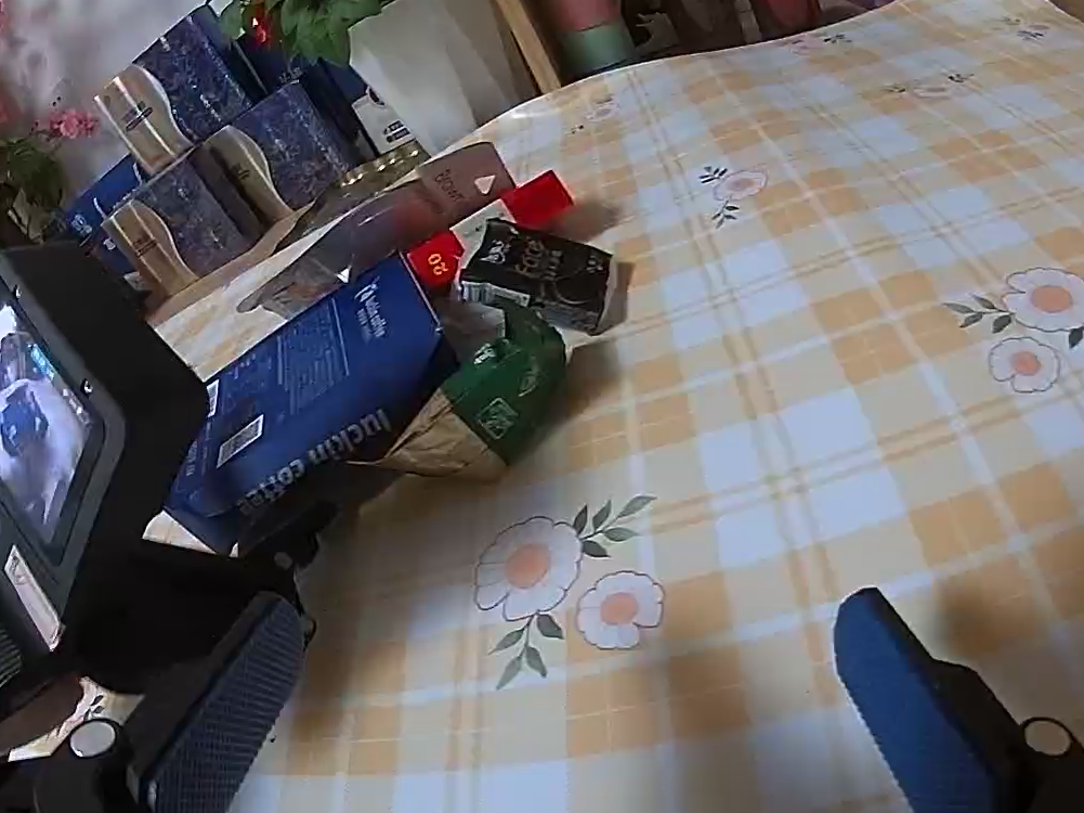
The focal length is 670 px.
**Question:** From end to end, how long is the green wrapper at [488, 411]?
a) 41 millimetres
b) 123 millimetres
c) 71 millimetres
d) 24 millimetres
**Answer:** c

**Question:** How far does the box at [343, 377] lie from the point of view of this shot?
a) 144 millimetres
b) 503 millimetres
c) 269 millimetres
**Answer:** c

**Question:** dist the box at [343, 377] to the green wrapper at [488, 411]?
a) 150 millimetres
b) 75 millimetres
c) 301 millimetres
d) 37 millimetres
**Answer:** b

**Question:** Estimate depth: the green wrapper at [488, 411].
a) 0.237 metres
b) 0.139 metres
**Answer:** a

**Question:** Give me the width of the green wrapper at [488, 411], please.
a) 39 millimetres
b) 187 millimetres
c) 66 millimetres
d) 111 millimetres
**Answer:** a

